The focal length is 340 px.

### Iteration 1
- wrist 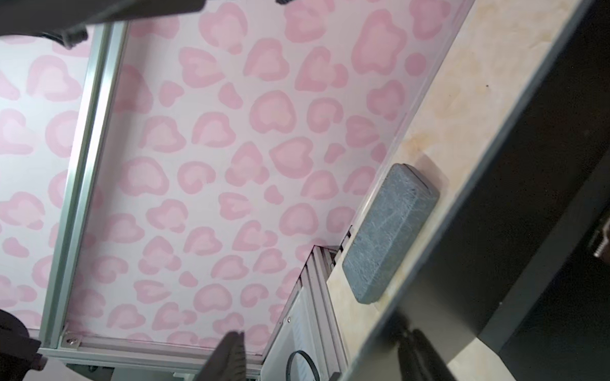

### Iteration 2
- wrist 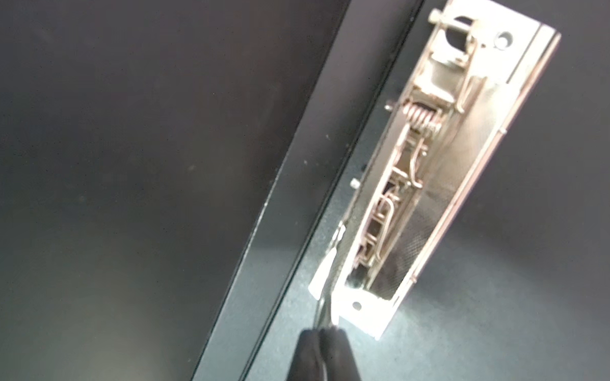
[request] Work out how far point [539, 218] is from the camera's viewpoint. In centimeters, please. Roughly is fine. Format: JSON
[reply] {"value_cm": 9}
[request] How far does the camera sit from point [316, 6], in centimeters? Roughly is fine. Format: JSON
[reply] {"value_cm": 9}
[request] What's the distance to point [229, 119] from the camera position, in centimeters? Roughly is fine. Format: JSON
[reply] {"value_cm": 11}
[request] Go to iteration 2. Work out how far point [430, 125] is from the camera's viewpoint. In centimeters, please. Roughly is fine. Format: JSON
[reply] {"value_cm": 9}
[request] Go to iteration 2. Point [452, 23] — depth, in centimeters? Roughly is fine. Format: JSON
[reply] {"value_cm": 8}
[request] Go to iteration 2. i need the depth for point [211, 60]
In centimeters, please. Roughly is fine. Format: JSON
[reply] {"value_cm": 11}
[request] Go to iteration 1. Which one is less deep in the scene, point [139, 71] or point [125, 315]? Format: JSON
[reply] {"value": "point [139, 71]"}
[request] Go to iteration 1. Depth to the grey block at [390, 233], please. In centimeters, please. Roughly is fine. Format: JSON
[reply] {"value_cm": 39}
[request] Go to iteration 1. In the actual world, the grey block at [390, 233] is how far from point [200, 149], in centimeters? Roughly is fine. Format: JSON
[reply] {"value_cm": 31}
